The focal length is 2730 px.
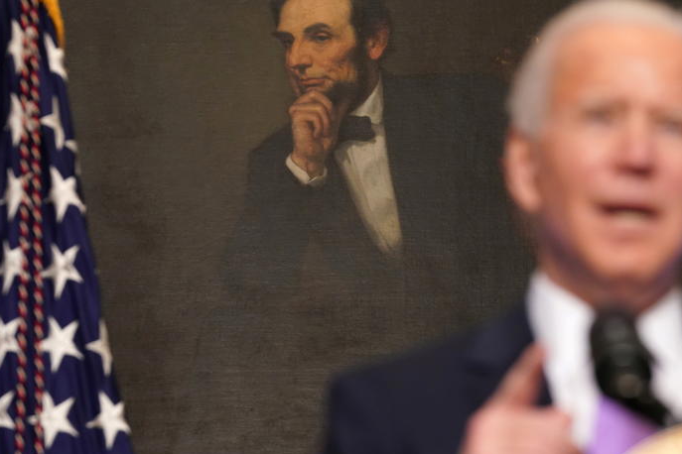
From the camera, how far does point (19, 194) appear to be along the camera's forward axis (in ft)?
36.3

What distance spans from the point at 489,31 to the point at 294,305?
5.32 feet

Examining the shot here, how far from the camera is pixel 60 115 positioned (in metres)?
11.3

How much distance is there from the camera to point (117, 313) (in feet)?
40.0

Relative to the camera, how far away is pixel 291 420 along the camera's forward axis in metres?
12.1

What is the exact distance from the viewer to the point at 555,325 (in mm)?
4270

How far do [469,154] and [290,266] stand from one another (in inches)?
38.6

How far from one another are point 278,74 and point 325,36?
0.92 ft

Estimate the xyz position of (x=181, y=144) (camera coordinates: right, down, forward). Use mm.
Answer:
(-733, -380, 12519)

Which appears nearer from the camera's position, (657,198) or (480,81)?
(657,198)

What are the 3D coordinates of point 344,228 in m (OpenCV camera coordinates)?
(0.02, 0.01, 12.33)

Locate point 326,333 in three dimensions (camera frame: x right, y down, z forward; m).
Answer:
(-0.07, 0.47, 12.15)

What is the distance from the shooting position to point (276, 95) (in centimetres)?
1260

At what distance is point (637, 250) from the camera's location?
4142 mm

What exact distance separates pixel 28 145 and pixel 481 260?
2.22 meters

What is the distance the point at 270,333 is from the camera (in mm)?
12144

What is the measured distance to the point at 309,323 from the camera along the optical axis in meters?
12.2

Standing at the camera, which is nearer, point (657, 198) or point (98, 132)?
point (657, 198)

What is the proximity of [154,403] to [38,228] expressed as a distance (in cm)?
127

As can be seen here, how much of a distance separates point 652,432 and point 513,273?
8.50 metres

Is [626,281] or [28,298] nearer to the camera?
[626,281]
